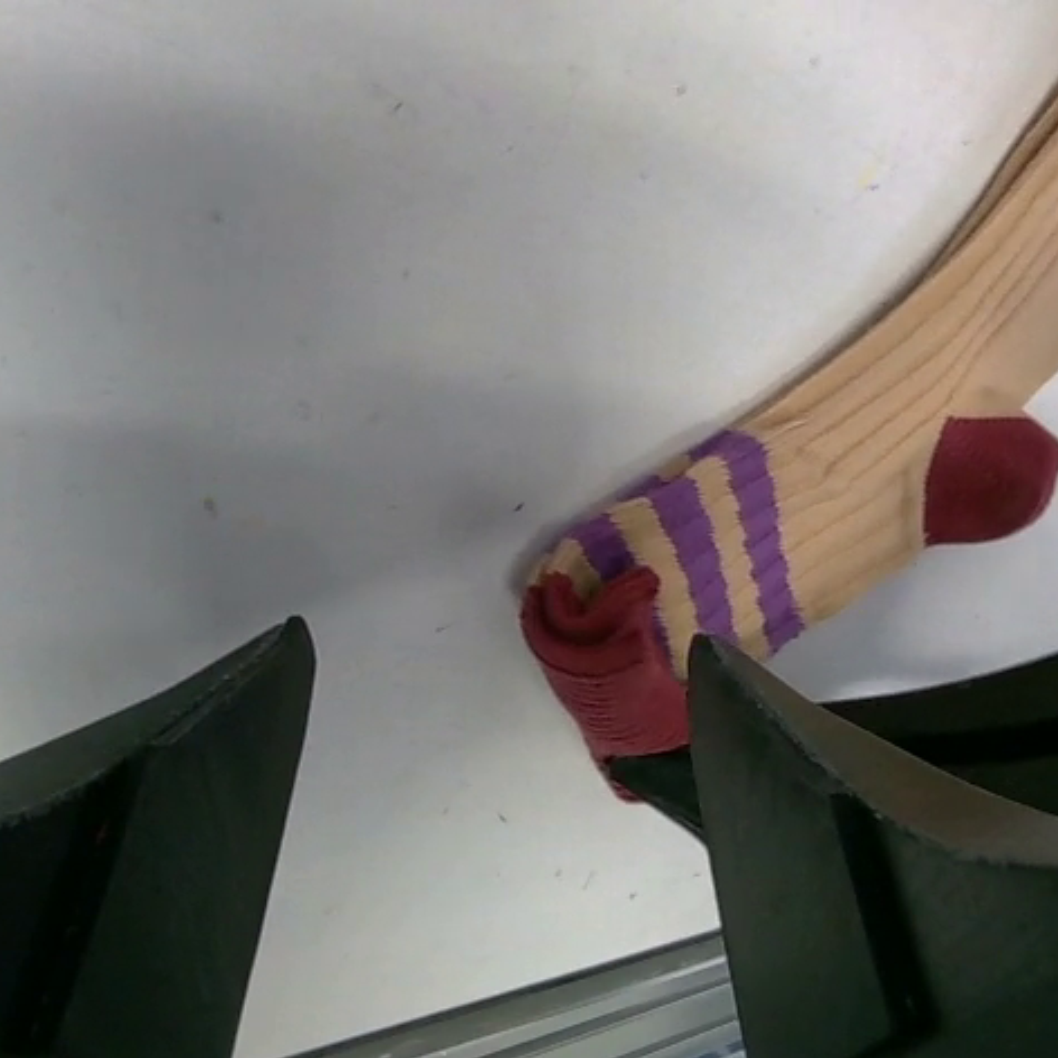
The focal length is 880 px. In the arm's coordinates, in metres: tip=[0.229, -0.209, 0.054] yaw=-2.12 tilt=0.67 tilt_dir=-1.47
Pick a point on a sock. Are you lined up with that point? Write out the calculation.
Sock: at (902, 449)
Going straight down, the gripper lands at: (384, 535)
Error right in the picture ~ 0.150 m
Error up in the picture ~ -0.006 m (as if seen from straight overhead; perspective puts the point's pixel above the landing spot)
Picture right, in the arm's axes = (cos(yaw), sin(yaw)) = (cos(-2.12), sin(-2.12)) = (-0.522, -0.853)
Picture up, in the arm's axes = (-sin(yaw), cos(yaw)) = (0.853, -0.522)
Move = error right * picture right + error up * picture up = 0.150 * (-0.522, -0.853) + (-0.006) * (0.853, -0.522) = (-0.083, -0.125) m
New position = tip + move = (0.229, -0.209) + (-0.083, -0.125) = (0.146, -0.334) m
Distance to move = sqrt((-0.083)**2 + (-0.125)**2) = 0.150 m
Lined up (within 0.02 m)? 0.150 >= 0.02, so no
